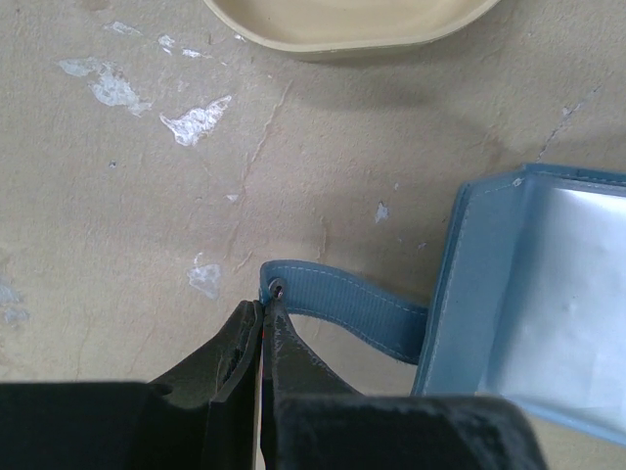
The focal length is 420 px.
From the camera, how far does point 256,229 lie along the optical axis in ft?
0.607

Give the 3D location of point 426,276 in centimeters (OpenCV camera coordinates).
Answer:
(5.0, 1.8, 18.8)

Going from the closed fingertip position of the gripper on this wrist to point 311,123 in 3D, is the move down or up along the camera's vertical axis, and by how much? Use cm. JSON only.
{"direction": "up", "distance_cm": 7.1}

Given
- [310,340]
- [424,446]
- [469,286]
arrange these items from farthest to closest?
1. [310,340]
2. [469,286]
3. [424,446]

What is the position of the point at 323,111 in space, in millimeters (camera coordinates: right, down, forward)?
(4, -49, 169)

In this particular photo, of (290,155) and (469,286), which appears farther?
(290,155)

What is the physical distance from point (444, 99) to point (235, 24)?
0.283ft

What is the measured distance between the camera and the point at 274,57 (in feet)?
0.537

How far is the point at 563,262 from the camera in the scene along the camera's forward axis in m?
0.160

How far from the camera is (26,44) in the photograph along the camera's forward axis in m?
0.166

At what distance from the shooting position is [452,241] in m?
0.145

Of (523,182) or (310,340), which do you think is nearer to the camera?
(523,182)

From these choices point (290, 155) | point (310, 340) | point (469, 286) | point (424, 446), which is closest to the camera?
point (424, 446)

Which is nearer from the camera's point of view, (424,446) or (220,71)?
(424,446)

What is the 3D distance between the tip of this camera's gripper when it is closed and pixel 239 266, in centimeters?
4.8

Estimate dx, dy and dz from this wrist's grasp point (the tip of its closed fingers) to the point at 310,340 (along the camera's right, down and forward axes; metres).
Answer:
(0.016, 0.024, 0.053)

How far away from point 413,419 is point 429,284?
0.534ft

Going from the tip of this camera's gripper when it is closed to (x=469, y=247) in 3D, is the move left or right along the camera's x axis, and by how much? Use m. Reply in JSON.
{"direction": "right", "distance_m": 0.071}

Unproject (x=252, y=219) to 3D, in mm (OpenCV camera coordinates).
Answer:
(-27, -7, 184)

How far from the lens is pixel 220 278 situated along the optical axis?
0.193m

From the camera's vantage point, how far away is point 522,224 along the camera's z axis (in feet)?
0.534

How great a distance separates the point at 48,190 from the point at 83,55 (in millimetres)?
62

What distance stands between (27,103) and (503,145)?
199 mm

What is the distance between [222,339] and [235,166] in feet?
0.308

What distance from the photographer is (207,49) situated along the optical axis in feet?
0.538

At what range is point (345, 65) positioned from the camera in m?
0.164

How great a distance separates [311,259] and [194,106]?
0.269ft
